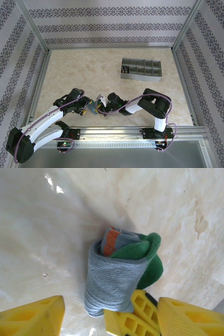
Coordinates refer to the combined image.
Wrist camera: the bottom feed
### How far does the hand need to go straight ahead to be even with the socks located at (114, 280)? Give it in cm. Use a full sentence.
The forward distance from the fingertips along the approach axis to the socks located at (114, 280) is 1.8 cm.

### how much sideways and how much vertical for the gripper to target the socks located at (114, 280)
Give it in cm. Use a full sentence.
In the wrist camera view, aligning the jaws with the socks located at (114, 280) takes a move of 0.3 cm right and 0.6 cm up.

